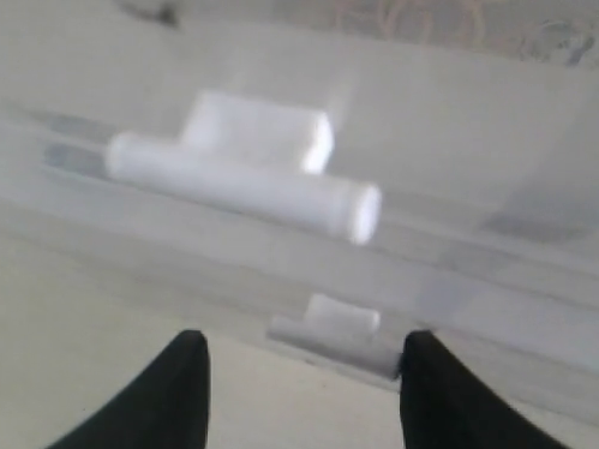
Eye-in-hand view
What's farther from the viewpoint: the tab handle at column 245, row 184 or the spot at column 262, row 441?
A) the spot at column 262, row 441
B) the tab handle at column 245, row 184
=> A
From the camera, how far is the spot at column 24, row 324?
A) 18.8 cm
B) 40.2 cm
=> A
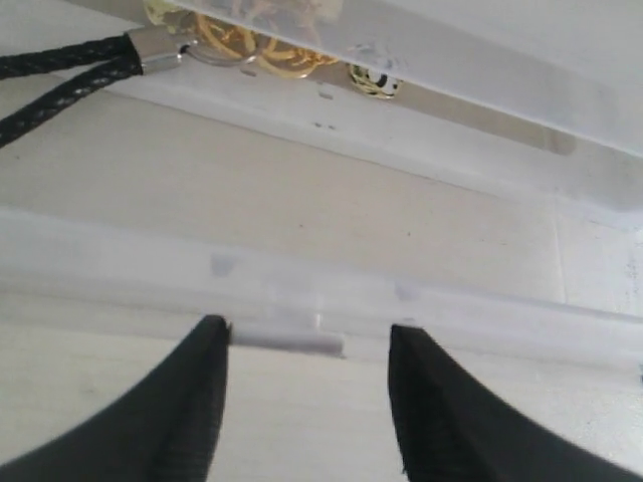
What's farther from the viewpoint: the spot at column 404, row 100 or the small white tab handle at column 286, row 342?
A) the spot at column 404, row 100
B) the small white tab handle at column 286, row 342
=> A
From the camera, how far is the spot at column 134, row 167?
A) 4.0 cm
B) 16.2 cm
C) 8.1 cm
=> B
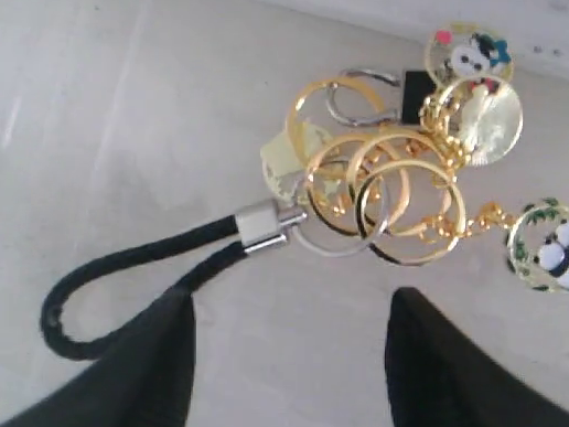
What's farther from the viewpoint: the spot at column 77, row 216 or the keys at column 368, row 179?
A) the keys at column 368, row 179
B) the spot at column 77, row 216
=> B
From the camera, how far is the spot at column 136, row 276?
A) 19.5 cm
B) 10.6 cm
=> A
